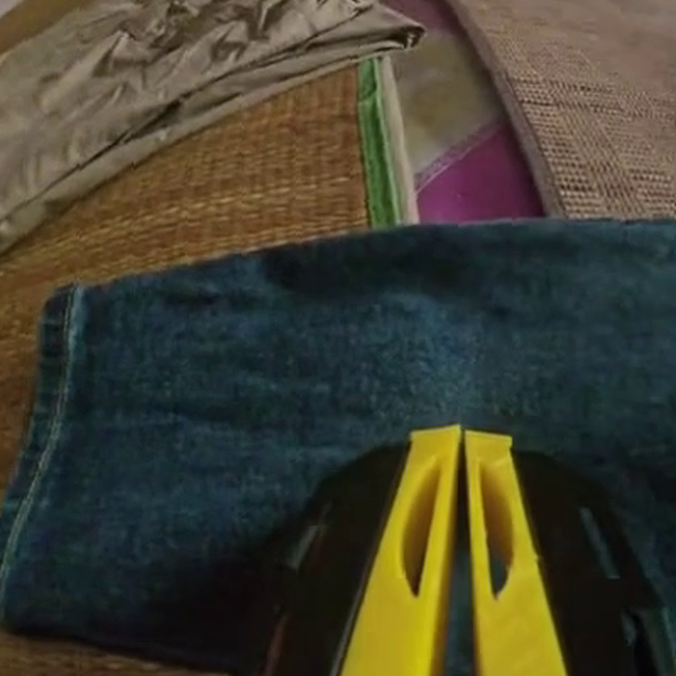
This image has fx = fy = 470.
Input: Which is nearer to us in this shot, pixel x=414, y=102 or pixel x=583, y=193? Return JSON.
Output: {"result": "pixel x=583, y=193"}
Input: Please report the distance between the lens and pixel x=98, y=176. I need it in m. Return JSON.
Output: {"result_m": 0.331}
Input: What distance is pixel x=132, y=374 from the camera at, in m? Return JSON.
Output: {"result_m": 0.223}
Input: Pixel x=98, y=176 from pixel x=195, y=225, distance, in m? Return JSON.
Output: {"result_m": 0.109}
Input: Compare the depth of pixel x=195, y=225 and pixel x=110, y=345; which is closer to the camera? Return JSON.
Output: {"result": "pixel x=110, y=345"}
